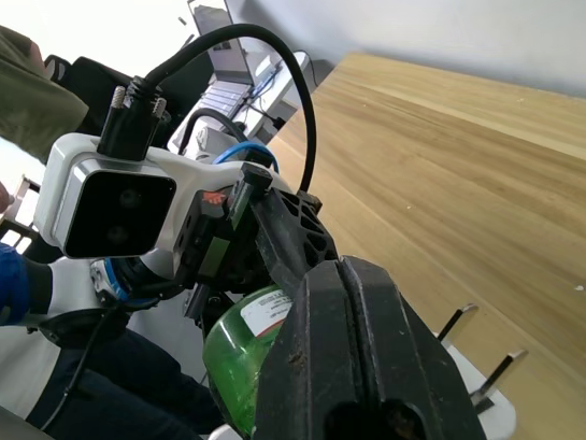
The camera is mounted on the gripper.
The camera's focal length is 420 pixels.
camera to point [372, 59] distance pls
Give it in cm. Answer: Its depth is about 65.9 cm.
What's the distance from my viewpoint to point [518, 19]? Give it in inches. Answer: Close to 14.7 in.
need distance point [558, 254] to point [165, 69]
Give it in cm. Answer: roughly 28.9 cm
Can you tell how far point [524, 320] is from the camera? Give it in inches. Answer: 11.2 in.
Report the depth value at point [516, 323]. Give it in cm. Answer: Looks like 28.7 cm.
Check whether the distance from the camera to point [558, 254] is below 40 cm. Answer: Yes.
